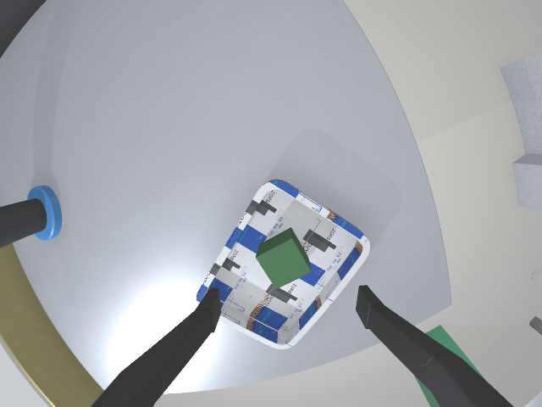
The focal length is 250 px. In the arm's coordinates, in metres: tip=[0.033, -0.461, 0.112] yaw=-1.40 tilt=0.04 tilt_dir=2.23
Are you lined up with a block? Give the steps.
Block: pixel (283, 259)
Spot straight below the gripper: (288, 260)
Error right in the image ≈ -0.006 m
Error up in the image ≈ 0.002 m
Image right, in the arm's axes = (cos(yaw), sin(yaw)) = (cos(-1.40), sin(-1.40)) = (0.170, -0.985)
Image up, in the arm's axes = (-sin(yaw), cos(yaw)) = (0.985, 0.170)
Move = error right * image right + error up * image up = -0.006 * (0.170, -0.985) + 0.002 * (0.985, 0.170) = (0.001, 0.006) m
New position = tip + move = (0.033, -0.461) + (0.001, 0.006) = (0.034, -0.455) m
Length of the move = sqrt(0.001^2 + 0.006^2) = 0.006 m
Lined up (within 0.02 m)? 0.006 < 0.02, so yes
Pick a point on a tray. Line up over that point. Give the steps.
Tray: pixel (300, 297)
Spot straight below the gripper: (288, 260)
Error right in the image ≈ 0.016 m
Error up in the image ≈ -0.067 m
Image right, in the arm's axes = (cos(yaw), sin(yaw)) = (cos(-1.40), sin(-1.40)) = (0.170, -0.985)
Image up, in the arm's axes = (-sin(yaw), cos(yaw)) = (0.985, 0.170)
Move = error right * image right + error up * image up = 0.016 * (0.170, -0.985) + (-0.067) * (0.985, 0.170) = (-0.063, -0.027) m
New position = tip + move = (0.033, -0.461) + (-0.063, -0.027) = (-0.030, -0.488) m
Length of the move = sqrt((-0.063)^2 + (-0.027)^2) = 0.069 m
Lined up before the move (within 0.02 m)? 0.069 >= 0.02, so no
